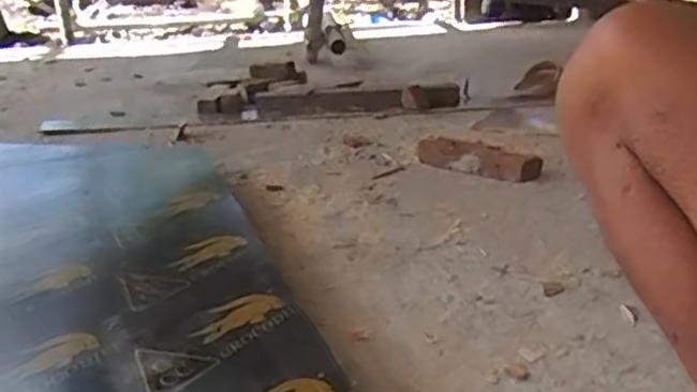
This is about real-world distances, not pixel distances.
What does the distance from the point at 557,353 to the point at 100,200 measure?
2.396ft

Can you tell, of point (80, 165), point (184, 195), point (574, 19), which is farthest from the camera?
point (574, 19)

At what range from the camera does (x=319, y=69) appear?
2.194 metres

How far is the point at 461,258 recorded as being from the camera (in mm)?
1049

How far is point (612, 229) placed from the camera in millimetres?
523

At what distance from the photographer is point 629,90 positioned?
502mm

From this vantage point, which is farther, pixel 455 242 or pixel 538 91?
pixel 538 91

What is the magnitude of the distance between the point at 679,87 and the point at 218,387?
0.468m

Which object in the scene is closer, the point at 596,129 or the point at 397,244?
the point at 596,129

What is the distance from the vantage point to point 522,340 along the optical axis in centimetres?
84.1

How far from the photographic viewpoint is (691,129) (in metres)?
0.471

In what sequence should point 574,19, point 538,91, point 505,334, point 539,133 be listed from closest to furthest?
point 505,334, point 539,133, point 538,91, point 574,19

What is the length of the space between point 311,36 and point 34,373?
1.740 metres

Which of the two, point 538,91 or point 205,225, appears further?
point 538,91

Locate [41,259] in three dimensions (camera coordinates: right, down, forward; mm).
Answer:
(-399, 83, 937)

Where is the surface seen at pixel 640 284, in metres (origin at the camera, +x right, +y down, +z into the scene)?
(0.212, 0.064, 0.525)

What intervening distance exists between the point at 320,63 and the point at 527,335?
1.550 meters

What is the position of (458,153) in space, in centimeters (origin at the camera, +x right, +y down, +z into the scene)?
(20.8, -8.0, 136.4)

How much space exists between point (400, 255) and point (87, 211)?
480mm

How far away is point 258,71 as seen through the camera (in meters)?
1.938

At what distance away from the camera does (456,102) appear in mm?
1776

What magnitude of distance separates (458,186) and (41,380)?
816mm

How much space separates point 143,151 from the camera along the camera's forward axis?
1.434 m
